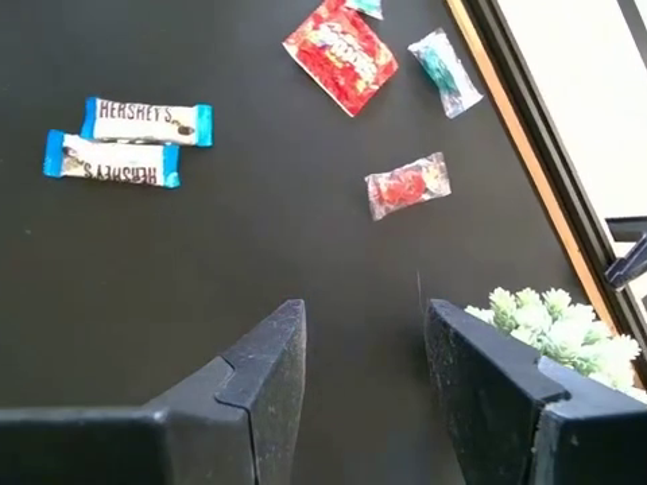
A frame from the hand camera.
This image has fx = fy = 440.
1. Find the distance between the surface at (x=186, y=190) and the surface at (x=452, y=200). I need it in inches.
9.2 inches
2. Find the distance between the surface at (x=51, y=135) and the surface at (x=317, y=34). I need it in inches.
8.8 inches
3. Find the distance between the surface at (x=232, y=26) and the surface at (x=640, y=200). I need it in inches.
66.8 inches
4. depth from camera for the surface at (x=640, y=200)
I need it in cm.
153.8 centimetres
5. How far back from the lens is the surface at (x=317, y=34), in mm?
372 millimetres
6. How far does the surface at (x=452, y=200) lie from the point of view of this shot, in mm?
403 millimetres
